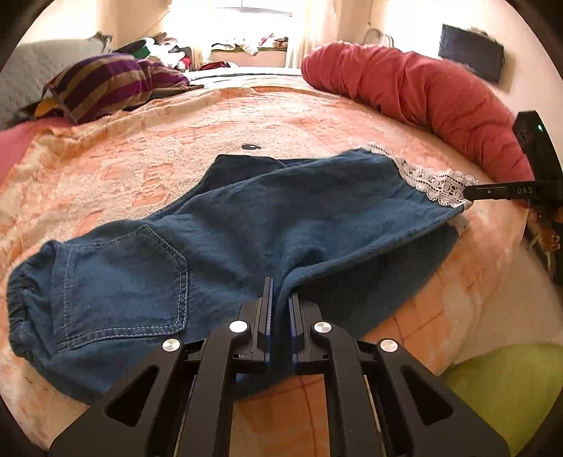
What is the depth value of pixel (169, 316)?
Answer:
122 mm.
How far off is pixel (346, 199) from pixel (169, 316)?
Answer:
198 mm.
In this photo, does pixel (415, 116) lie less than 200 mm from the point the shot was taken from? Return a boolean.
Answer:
False
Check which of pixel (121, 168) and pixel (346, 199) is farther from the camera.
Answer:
Pixel (121, 168).
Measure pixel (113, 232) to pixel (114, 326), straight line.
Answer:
98 mm.
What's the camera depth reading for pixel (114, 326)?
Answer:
98 mm.
